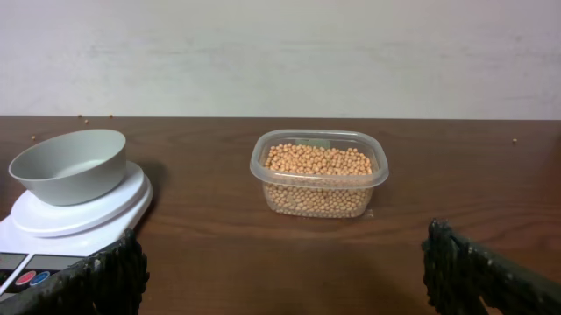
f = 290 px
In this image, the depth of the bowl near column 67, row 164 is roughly 38.1 centimeters.
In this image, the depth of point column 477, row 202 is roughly 37.1 centimeters.
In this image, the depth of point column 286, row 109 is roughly 61.8 centimeters.
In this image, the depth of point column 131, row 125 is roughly 61.1 centimeters.
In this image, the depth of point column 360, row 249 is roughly 31.0 centimeters.
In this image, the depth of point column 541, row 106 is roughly 57.4 centimeters.
